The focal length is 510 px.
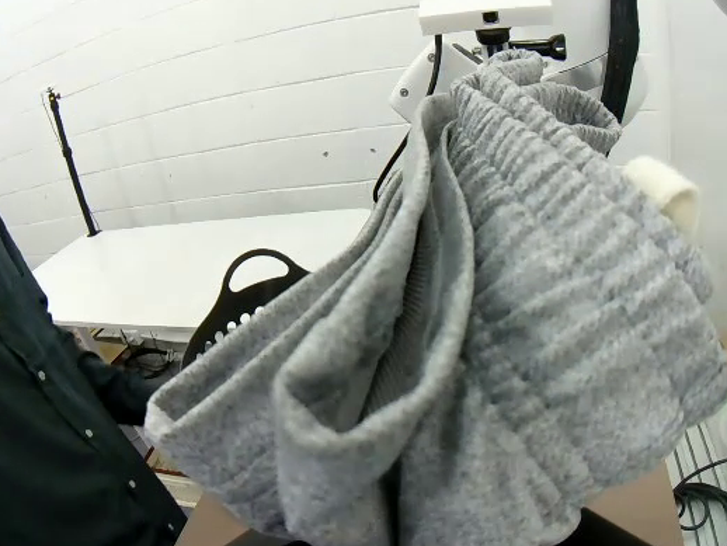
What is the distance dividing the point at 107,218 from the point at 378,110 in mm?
1276

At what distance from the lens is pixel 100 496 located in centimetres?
48.8

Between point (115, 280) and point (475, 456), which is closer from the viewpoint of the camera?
point (475, 456)

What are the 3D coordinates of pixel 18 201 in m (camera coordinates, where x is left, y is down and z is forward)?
(1.713, -0.360, 2.100)

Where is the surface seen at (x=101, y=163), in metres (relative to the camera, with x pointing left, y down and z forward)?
(1.098, -0.461, 1.902)

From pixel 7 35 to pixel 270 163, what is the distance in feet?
4.688

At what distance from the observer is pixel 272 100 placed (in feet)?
5.406

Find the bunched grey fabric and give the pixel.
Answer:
[510,316]

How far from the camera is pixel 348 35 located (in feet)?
4.947

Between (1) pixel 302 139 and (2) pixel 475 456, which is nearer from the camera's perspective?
(2) pixel 475 456

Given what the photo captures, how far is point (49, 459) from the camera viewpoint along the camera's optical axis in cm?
44.2

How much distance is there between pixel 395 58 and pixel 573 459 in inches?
63.49

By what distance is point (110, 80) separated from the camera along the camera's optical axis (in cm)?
172.0

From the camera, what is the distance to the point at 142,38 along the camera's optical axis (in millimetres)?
1620

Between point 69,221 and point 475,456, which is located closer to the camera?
point 475,456

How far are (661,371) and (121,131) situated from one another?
6.909ft

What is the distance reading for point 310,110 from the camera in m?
1.640

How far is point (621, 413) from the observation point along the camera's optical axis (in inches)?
2.68
